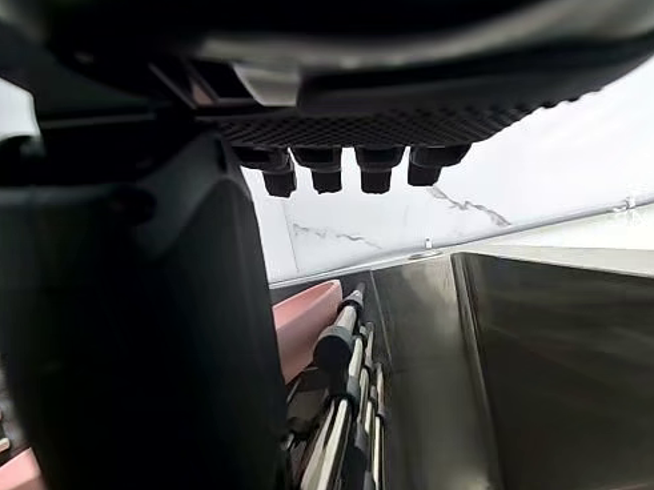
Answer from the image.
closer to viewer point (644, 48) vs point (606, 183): Point (644, 48).
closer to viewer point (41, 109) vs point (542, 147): Point (41, 109).
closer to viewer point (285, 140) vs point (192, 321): Point (192, 321).
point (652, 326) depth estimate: 8.0 cm.
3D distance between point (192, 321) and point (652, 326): 9.1 cm.
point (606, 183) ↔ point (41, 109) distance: 48.5 cm.
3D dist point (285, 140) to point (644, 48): 5.7 cm.
